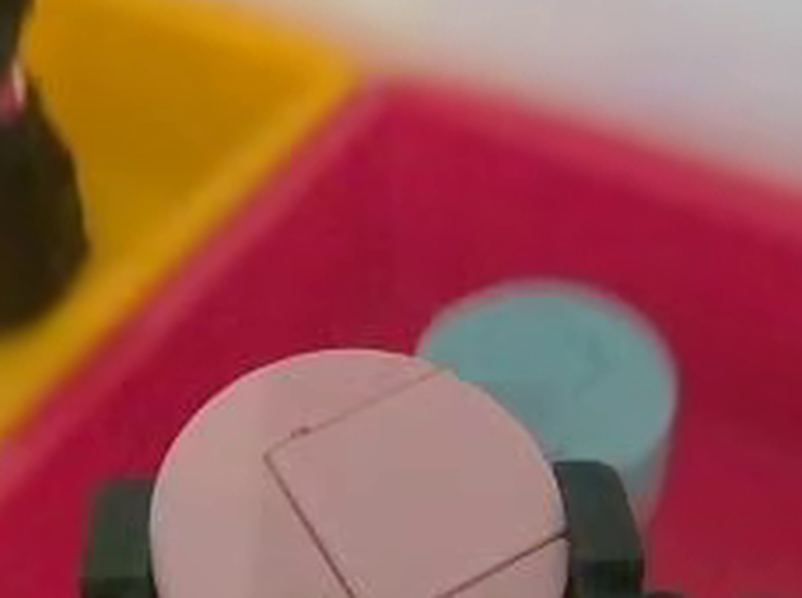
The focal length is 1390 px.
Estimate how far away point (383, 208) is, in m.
0.364
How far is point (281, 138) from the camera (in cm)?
34.1
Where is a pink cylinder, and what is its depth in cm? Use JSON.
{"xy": [355, 519], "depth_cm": 15.8}
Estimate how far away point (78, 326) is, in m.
0.297
